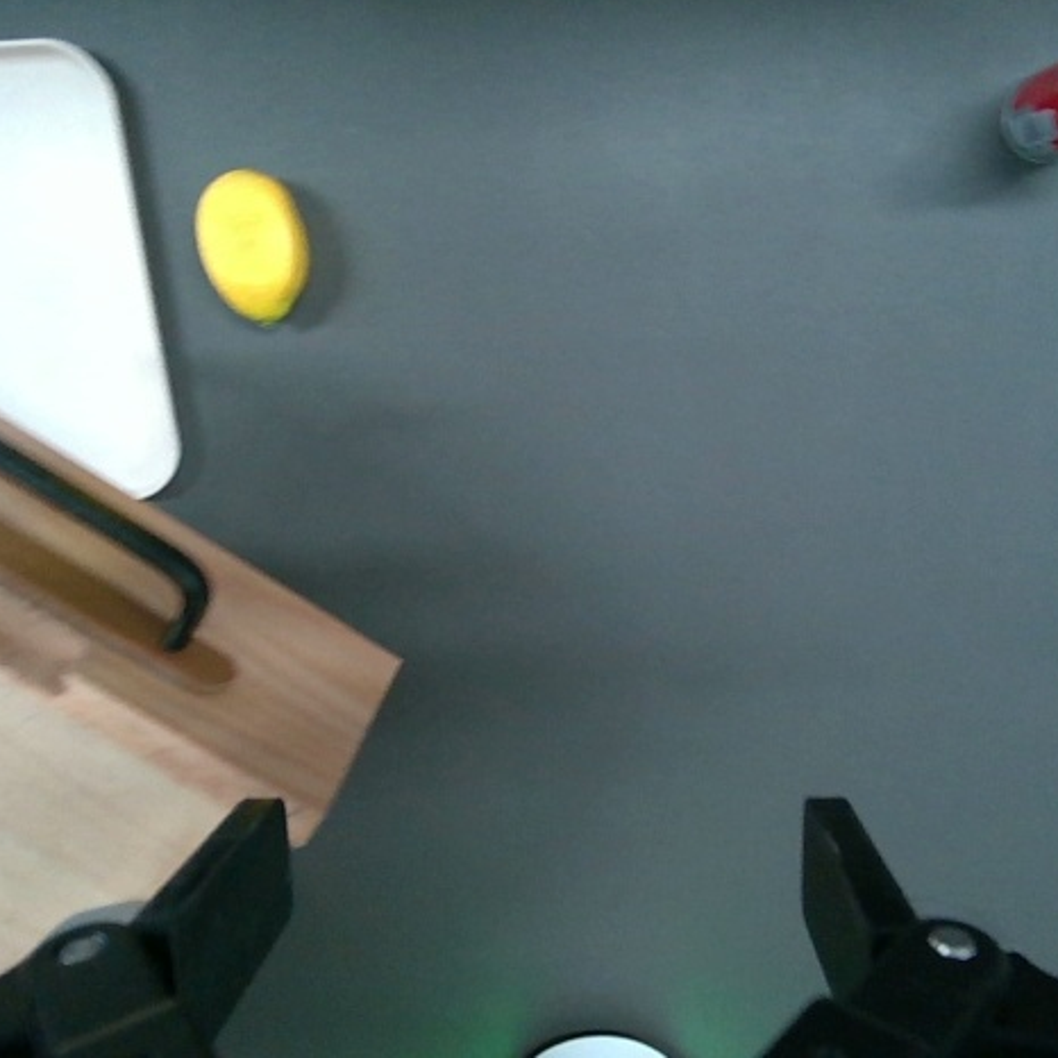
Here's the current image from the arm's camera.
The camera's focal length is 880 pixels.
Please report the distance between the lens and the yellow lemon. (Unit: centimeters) 49.4 cm
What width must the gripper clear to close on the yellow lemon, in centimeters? 6.1 cm
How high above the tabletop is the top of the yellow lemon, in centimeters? 3.9 cm
